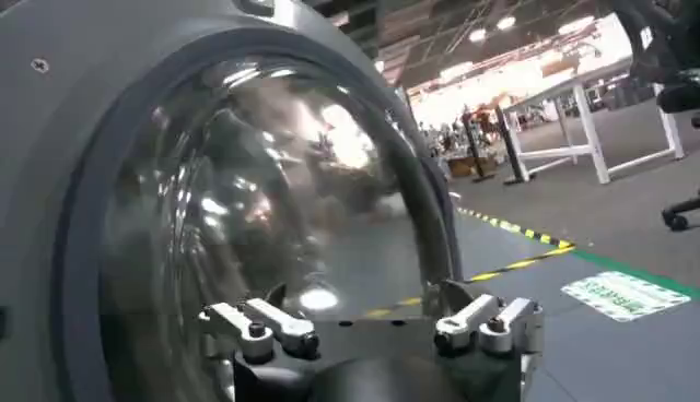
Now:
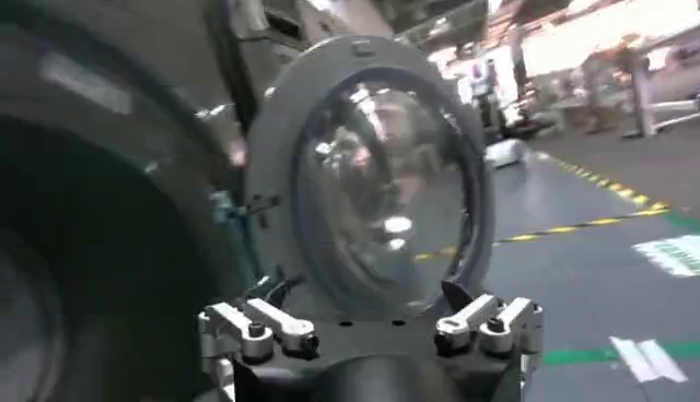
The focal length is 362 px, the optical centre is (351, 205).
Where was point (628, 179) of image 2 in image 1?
[525, 220]
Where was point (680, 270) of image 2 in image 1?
[620, 313]
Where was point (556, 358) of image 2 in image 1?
out of view
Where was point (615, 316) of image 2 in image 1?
[585, 380]
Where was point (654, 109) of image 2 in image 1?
[525, 157]
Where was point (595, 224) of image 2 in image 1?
[515, 268]
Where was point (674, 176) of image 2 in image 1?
[562, 215]
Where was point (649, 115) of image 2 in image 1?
[521, 162]
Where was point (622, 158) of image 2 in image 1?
[511, 202]
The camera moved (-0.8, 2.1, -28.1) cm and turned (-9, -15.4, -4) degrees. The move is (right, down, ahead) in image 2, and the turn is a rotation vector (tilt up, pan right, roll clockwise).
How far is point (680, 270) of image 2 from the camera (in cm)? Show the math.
Match in image 1: (620, 313)
Lens distortion: small
Corrected for the turn = (620, 313) rotated by (9, 15.4, 4) degrees = (785, 301)
Parallax in x = 785 − 680 = 105 px
Pixels from centre = 785 − 351 = 434 px
Depth = (focal length × move right − pixels from centre × move ahead) ÷ parallax = (362 × (-0.8) − 434 × (-28.1)) ÷ 105 = (-289.6 − (-12195.4)) ÷ 105 = 11905.8 ÷ 105 = 113.4 cm
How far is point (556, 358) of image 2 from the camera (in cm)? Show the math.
Match in image 1: out of view, so can't triangulate
Estimated depth ≈ 90.2 cm
